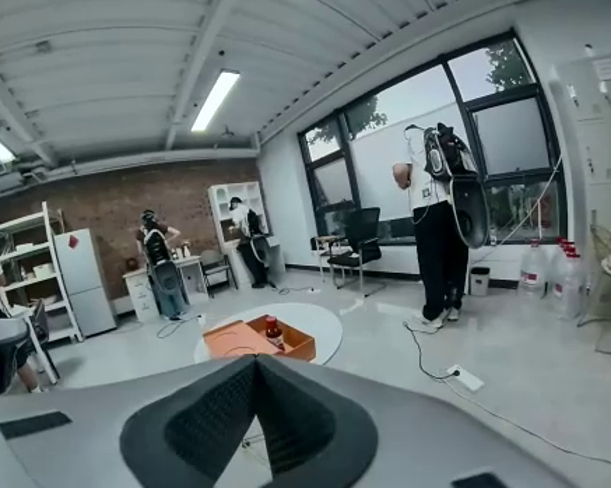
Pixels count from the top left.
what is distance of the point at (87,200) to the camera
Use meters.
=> Approximately 2.32m.
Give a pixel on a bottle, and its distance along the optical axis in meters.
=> (271,327), 0.55m
